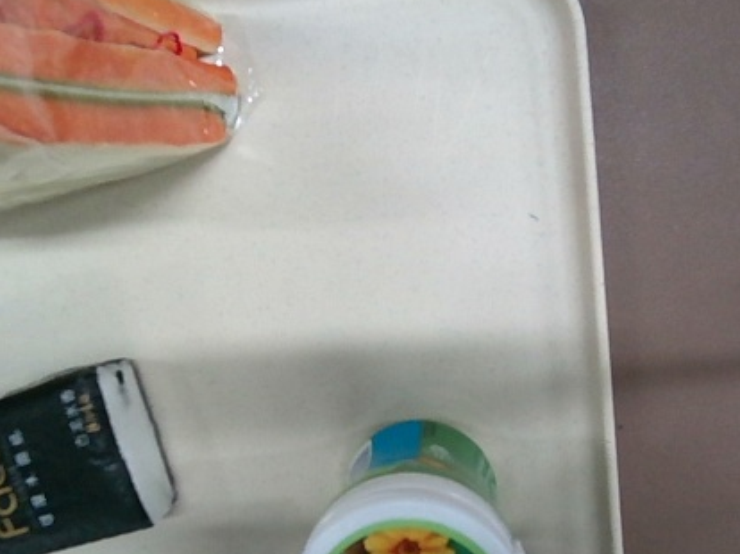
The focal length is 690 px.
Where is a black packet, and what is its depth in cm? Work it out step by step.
Pixel: (36, 470)
Opposite edges: (12, 391), (66, 548)
Span in the image = sqrt((66 - 12)^2 + (548 - 391)^2) = 166 px
True span: about 5.2 cm
Distance from the camera = focal length * true span / span in the image = 690 * 5.2 / 166 = 21.6 cm
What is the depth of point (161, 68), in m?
0.20
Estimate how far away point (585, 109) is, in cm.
21.0
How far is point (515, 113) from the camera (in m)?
0.22
